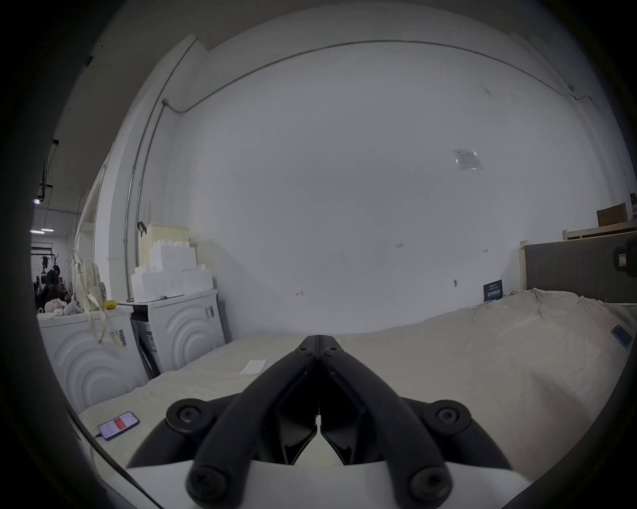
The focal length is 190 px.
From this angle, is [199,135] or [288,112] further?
[199,135]

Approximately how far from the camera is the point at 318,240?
1.145 metres

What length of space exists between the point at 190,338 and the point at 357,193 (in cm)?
132.6

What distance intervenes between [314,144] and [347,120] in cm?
30.4

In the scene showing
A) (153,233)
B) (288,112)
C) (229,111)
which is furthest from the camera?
(229,111)

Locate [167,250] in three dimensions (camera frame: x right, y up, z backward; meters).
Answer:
(-0.884, 0.025, -0.865)

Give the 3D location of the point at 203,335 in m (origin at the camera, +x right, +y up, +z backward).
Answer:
(-0.724, -0.506, -0.962)

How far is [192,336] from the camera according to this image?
34.49 inches

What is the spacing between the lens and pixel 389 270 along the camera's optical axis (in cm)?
104.3

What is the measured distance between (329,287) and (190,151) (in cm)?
193.6

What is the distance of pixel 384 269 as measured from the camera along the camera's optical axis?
105.0cm

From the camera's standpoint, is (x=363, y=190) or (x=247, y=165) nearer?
(x=363, y=190)

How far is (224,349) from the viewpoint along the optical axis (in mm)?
896

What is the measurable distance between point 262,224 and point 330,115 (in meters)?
0.947

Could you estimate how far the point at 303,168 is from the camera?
117.7 centimetres

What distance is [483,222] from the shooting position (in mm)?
898

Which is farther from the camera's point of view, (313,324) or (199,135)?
(199,135)

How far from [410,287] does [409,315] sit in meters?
0.174

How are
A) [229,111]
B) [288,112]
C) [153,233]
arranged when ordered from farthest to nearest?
[229,111], [288,112], [153,233]

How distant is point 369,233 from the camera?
107.6 cm

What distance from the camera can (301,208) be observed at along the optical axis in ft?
3.860

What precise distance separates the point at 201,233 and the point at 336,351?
65.12 inches

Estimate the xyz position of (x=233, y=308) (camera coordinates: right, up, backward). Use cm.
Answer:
(-64.8, -40.3, -128.8)
